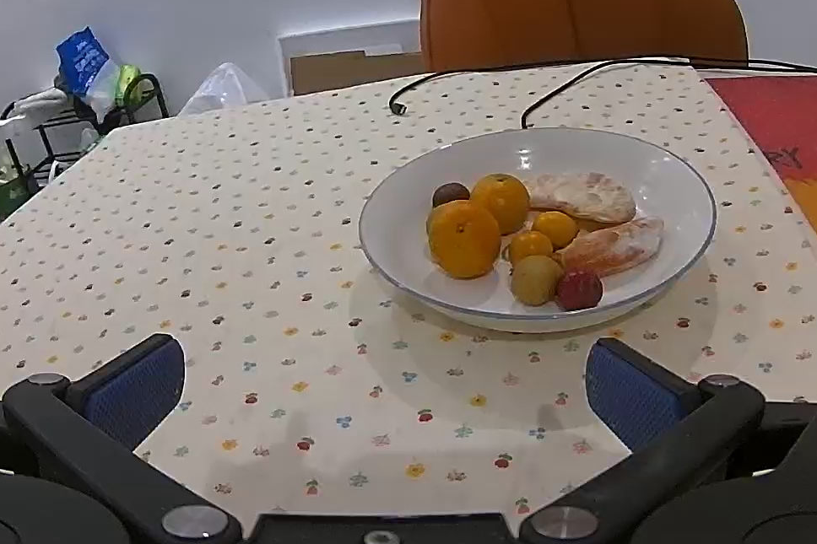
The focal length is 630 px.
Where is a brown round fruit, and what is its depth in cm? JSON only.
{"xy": [534, 278], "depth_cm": 32.5}
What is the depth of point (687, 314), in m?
0.31
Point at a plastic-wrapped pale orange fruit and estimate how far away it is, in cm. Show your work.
Location: (464, 232)
Endpoints: (464, 201), (464, 278)
Span in the image = 278 - 201 = 77 px
Real span: about 4.4 cm
Distance = focal length * real span / span in the image = 630 * 4.4 / 77 = 36.0 cm
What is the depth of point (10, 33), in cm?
211.0
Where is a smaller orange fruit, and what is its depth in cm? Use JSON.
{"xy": [554, 224], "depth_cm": 36.5}
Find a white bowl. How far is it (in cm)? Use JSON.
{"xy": [670, 191], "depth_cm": 36.6}
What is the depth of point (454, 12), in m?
0.75
